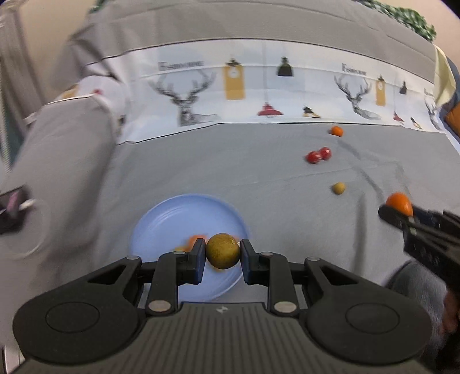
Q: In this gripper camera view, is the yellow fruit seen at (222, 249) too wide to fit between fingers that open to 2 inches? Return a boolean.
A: false
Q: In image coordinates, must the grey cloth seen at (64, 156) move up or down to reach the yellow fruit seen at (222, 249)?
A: down
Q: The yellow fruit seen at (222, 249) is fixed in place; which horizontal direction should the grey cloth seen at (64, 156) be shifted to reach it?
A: right
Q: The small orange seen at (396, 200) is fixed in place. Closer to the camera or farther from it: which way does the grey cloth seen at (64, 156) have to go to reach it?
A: closer
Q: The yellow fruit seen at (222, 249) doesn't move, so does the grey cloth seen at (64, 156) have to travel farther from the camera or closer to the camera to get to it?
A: closer
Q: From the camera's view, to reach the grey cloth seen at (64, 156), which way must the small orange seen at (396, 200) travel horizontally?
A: left
